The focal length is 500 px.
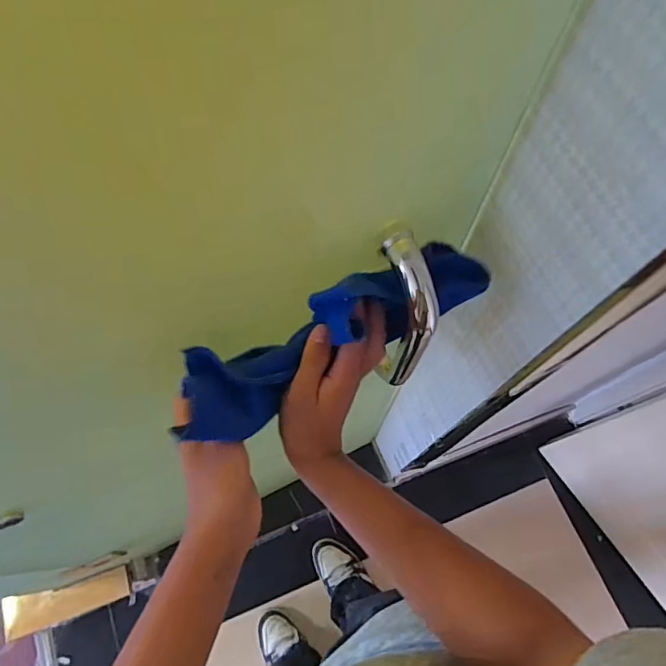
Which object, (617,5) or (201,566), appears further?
(201,566)

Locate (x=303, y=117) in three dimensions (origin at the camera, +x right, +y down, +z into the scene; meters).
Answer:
(-0.038, -0.276, 0.643)

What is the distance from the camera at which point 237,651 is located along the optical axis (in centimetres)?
121.3

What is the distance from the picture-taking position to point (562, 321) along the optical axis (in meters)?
0.378

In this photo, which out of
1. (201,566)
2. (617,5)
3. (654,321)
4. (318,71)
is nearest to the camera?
(617,5)

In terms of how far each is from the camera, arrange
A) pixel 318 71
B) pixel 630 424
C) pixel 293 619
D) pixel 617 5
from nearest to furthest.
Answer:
pixel 617 5 < pixel 318 71 < pixel 630 424 < pixel 293 619

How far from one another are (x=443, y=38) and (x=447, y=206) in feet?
0.614

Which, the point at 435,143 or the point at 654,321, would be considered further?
the point at 654,321

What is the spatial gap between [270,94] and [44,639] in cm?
131.8

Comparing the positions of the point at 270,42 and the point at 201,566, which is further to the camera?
the point at 270,42

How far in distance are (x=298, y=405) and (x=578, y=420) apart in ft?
4.055

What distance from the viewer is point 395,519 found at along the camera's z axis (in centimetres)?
39.7

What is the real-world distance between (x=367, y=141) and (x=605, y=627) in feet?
3.774

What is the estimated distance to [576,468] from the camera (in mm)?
1306

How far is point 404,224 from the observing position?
65.8 centimetres

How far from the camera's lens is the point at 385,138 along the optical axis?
0.639 meters

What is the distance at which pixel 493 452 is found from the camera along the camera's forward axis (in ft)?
4.493

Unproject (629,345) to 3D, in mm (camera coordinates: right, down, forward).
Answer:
(625, 26, 1059)

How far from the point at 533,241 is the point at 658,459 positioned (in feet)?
3.044

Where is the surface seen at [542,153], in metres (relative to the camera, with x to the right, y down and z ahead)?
(0.137, -0.117, 0.329)

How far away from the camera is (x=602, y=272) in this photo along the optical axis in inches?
12.56

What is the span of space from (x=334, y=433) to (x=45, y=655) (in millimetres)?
1218

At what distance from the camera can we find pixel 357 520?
41.0 cm
